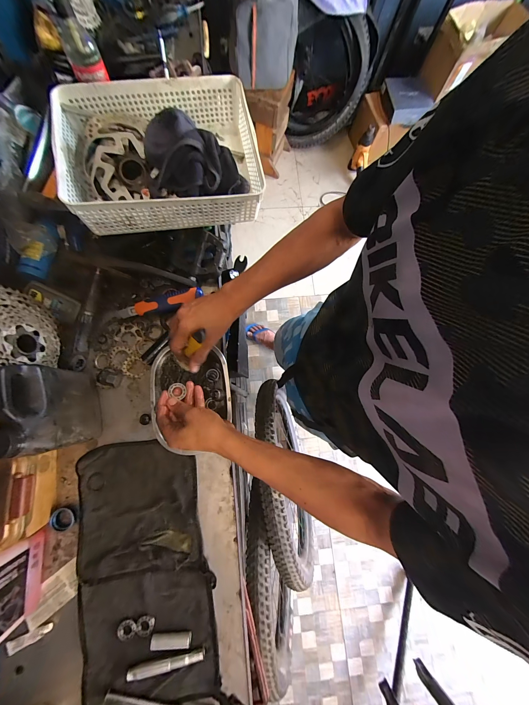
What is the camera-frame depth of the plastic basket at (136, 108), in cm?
46.4
